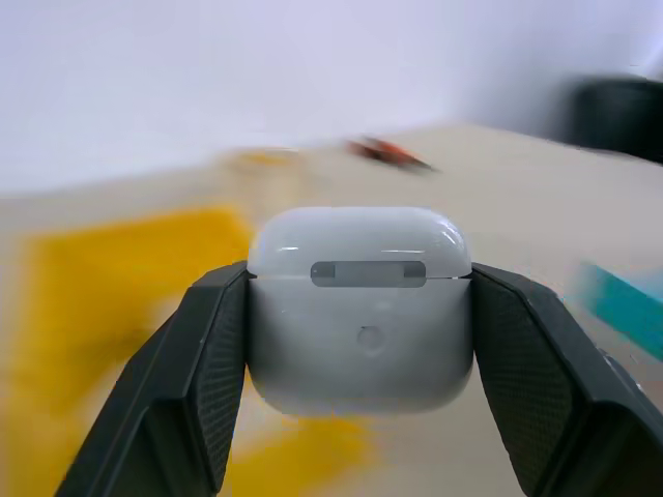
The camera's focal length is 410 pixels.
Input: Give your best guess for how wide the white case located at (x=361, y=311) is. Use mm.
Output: Around 49 mm
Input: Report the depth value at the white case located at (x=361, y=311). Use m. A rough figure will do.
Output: Around 0.09 m
